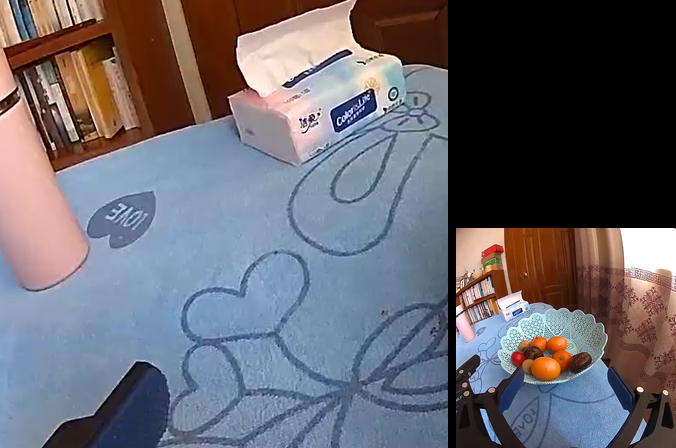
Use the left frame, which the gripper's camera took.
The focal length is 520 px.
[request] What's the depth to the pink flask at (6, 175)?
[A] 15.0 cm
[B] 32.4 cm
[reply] [B]
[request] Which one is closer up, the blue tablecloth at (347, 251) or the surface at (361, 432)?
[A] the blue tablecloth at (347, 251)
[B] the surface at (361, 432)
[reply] [B]
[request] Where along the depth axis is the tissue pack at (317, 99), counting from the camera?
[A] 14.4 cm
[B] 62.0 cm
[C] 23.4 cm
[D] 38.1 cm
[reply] [D]
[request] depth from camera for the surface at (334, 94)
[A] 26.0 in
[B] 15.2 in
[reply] [B]
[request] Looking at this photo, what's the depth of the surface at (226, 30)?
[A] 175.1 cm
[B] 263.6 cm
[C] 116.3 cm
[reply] [C]
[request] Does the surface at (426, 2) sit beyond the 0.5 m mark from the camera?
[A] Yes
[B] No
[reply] [A]
